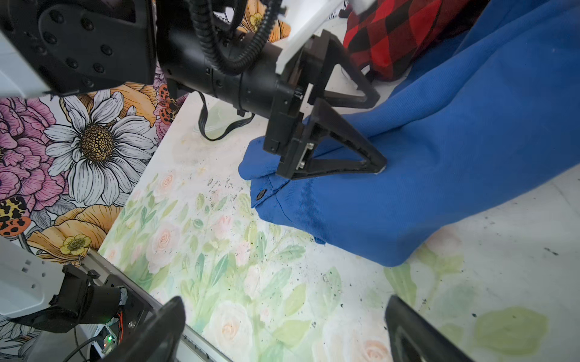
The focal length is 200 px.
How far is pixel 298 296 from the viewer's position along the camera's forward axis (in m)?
0.269

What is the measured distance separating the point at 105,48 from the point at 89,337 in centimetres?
57.4

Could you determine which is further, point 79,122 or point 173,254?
point 79,122

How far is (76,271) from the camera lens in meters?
0.347

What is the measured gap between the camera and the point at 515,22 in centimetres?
13.7

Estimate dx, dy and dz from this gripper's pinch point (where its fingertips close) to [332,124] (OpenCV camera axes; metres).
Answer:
(0.035, -0.094, 0.049)

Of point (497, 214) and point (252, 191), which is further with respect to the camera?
point (252, 191)

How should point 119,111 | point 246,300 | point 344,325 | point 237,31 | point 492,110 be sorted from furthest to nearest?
point 119,111, point 246,300, point 344,325, point 237,31, point 492,110

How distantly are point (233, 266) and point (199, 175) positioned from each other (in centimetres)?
25.8

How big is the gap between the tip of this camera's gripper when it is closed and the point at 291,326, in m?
0.197

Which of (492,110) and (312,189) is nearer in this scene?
(492,110)

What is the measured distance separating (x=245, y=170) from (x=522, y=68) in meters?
0.267

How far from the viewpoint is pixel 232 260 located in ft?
1.138

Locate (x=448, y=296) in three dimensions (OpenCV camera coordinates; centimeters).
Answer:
(16.2, 9.8, 20.0)

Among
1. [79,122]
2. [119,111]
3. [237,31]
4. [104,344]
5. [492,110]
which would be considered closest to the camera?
[492,110]

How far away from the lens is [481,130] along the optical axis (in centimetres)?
13.8

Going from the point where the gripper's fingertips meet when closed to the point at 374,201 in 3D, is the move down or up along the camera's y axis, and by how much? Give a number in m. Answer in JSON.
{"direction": "up", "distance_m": 0.041}

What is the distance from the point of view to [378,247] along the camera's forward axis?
0.656 feet

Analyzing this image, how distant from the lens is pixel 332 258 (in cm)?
26.9

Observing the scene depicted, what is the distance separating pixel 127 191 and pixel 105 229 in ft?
0.421

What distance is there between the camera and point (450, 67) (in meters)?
0.157

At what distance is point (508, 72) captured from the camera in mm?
131

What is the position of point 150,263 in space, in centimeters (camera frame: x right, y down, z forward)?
(-29.9, 15.2, 45.3)

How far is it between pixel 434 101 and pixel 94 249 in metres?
0.890

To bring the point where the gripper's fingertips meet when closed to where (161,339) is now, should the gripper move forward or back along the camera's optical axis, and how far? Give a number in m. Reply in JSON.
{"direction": "back", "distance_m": 0.019}

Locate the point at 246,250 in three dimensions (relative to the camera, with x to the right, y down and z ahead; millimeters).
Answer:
(-64, 95, 341)

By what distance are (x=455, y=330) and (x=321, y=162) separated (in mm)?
193
